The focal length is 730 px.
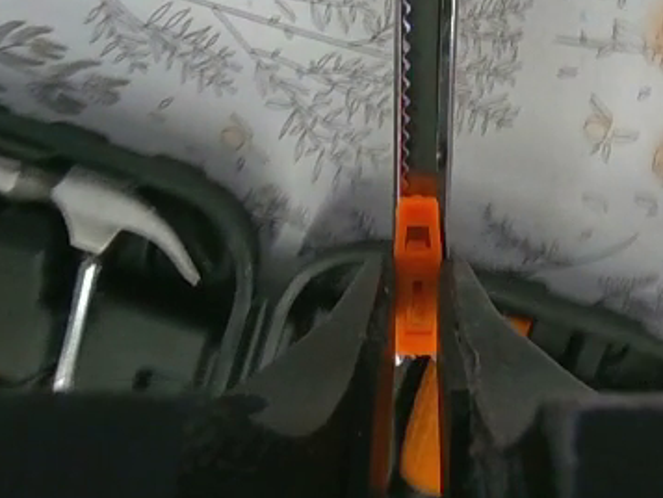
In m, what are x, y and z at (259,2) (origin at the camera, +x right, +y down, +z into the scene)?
(-0.023, -0.077, 0.226)

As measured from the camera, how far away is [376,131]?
232 mm

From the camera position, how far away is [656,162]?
22.0 centimetres

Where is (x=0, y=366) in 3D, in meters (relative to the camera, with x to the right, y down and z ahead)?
(-0.104, 0.037, 0.248)

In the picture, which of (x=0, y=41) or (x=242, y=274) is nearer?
(x=242, y=274)

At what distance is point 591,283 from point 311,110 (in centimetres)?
10.8

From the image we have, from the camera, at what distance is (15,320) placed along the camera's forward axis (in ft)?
0.791

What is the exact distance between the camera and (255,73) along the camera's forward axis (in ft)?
0.765

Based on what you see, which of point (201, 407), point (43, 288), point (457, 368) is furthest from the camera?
point (43, 288)

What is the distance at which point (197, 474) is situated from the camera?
0.118 ft

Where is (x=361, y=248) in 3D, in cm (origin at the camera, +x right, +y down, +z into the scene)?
(0.9, -0.1, 22.2)

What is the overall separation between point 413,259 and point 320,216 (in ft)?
0.356

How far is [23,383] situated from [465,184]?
0.511 ft

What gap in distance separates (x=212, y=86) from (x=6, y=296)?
0.297ft

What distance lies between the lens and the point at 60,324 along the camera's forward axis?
0.241 m

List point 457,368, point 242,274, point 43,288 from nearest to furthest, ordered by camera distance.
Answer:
point 457,368 < point 242,274 < point 43,288

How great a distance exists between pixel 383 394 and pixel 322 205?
13.7cm

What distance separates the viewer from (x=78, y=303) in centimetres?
23.5

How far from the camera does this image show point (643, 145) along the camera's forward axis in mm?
219

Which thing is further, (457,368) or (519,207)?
(519,207)

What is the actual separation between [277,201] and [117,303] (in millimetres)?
58

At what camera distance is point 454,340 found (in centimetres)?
9.8

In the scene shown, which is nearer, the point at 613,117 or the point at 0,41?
the point at 613,117
